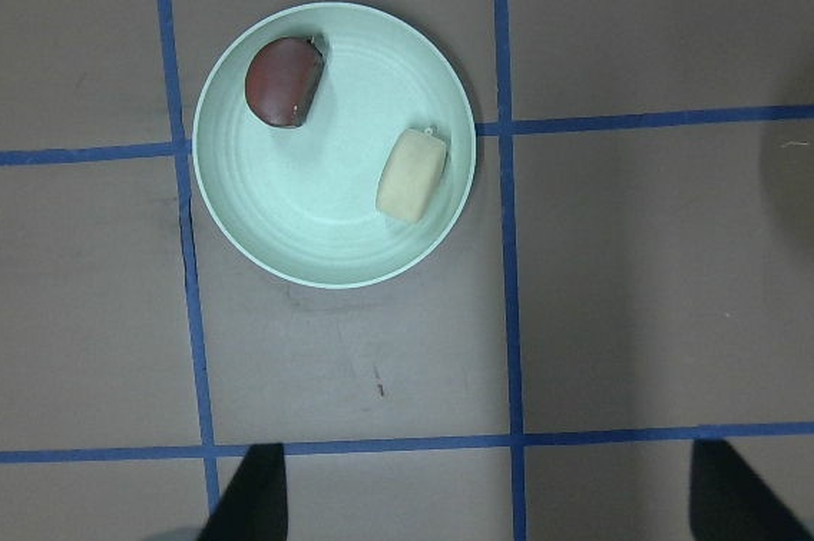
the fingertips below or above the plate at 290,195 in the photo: below
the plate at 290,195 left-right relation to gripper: left
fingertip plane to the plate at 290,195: 0.339 meters
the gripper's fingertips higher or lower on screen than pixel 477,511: higher
